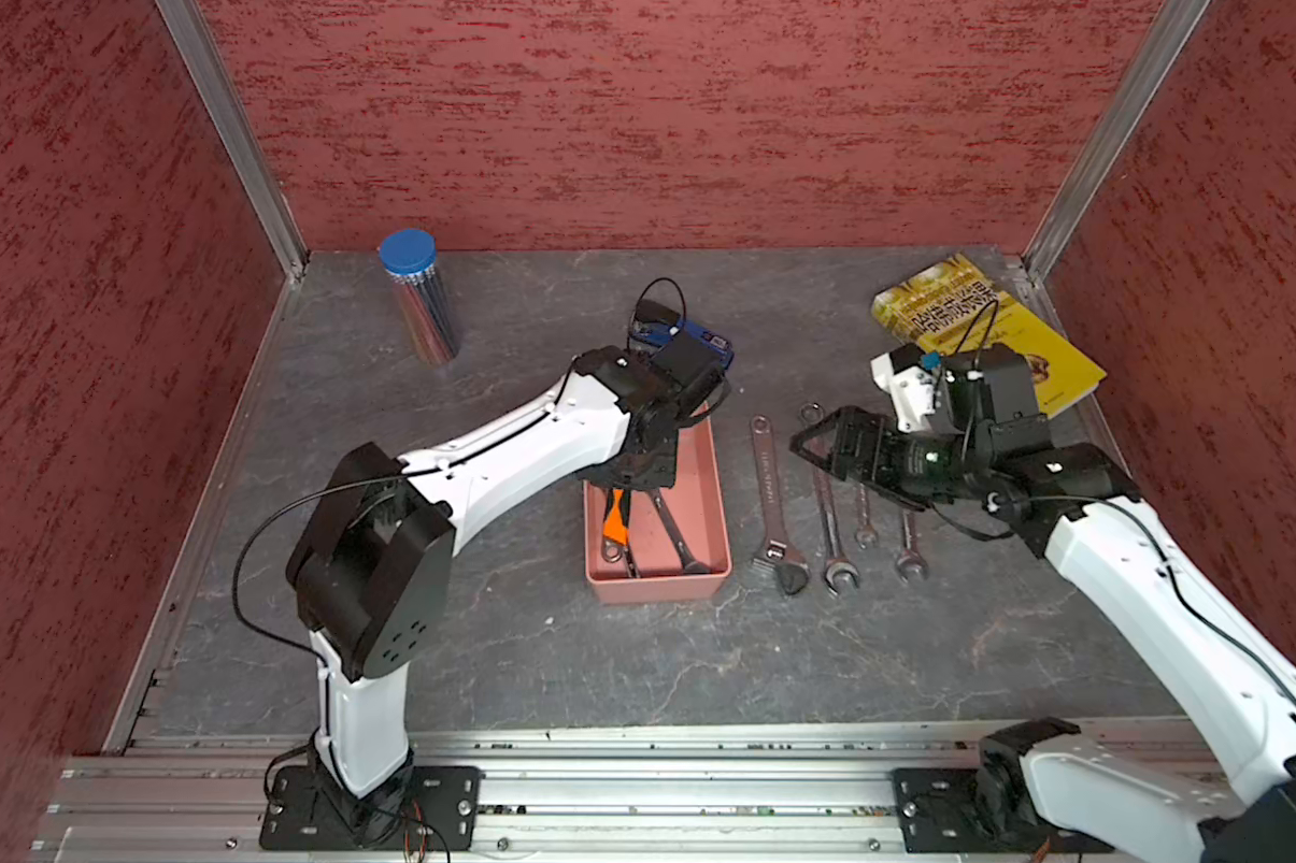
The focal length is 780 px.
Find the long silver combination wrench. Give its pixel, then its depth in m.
(778, 545), 0.927 m
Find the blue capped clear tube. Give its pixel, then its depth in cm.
(408, 256), 95.4 cm
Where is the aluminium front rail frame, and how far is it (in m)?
(714, 859), 0.735 m
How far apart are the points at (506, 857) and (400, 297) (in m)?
0.62
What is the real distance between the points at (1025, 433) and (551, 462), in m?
0.37
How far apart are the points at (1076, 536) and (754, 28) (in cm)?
68.9
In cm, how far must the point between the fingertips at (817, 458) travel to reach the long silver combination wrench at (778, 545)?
18.1
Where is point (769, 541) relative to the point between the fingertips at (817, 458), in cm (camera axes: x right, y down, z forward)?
-2.6, 12.1, 13.2
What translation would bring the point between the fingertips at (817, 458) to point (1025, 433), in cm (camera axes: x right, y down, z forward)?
12.1, -5.0, -18.2
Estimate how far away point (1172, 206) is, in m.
0.98
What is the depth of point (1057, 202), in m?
1.18
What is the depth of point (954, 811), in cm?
74.9
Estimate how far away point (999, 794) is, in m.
0.66
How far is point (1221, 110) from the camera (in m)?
0.90
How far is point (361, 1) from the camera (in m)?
0.94
